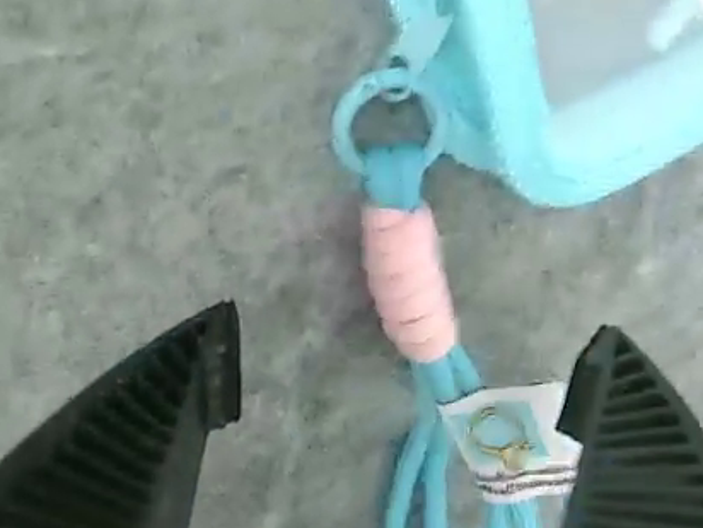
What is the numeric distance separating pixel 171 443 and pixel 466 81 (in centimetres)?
8.7

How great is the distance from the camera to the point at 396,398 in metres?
0.185

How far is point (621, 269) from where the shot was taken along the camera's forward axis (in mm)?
193

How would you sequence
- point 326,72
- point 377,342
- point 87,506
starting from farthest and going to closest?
1. point 377,342
2. point 326,72
3. point 87,506

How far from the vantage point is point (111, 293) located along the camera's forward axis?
0.151 meters

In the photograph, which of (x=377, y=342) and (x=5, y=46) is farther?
(x=377, y=342)

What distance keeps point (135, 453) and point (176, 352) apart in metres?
0.023

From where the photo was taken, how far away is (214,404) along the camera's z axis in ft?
0.405

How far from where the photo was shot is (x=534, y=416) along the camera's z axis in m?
0.173

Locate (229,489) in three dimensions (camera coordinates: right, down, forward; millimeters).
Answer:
(-28, 51, 179)

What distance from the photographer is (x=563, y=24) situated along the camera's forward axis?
0.161m

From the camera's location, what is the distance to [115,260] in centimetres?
14.8

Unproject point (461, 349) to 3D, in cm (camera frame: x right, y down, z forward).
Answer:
(2.5, 1.9, 17.6)

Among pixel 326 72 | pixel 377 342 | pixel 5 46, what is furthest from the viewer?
pixel 377 342

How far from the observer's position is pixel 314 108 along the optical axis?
15.0 centimetres

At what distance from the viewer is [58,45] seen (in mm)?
130

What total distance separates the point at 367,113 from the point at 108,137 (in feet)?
0.166

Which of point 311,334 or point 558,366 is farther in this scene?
point 558,366

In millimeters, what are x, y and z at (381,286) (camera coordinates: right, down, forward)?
(6, 5, 163)

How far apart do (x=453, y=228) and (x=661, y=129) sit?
51 millimetres

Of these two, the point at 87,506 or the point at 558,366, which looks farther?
the point at 558,366

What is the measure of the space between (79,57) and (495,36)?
0.075 meters

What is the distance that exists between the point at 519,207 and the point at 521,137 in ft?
0.095
